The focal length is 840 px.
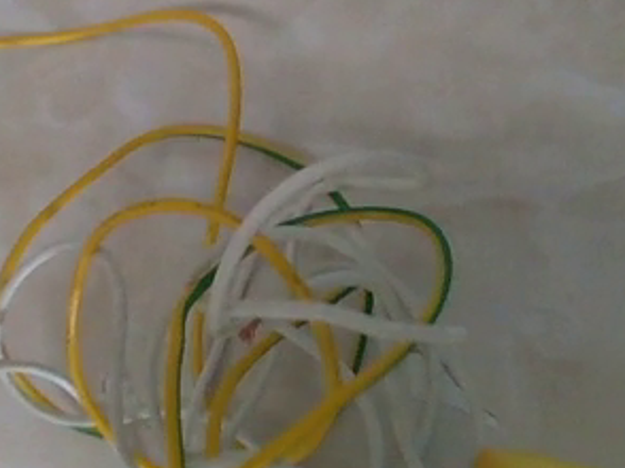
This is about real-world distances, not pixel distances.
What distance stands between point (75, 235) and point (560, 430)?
8.5cm

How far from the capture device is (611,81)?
0.13 m

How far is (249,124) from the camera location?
0.14 meters

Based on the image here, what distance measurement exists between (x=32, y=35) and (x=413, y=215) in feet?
0.27

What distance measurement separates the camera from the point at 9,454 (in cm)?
14.7

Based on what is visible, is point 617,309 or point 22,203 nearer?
point 617,309

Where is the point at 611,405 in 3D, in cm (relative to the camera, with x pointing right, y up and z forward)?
(4.1, -2.4, 12.9)

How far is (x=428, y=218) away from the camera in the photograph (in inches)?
5.40

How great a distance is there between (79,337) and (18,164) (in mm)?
36

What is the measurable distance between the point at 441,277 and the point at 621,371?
0.03m

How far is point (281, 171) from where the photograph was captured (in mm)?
143

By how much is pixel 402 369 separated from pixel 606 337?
2.9 cm

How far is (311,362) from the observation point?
13.8cm

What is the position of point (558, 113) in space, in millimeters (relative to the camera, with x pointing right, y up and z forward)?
(37, 19, 135)

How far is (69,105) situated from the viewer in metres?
0.15

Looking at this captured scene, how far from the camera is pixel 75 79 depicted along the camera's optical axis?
0.505 feet

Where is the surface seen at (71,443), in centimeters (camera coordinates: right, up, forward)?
(-4.2, -3.7, 14.5)

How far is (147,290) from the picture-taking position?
146 millimetres

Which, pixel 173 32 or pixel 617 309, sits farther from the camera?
pixel 173 32

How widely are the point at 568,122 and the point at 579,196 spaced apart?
0.01 m
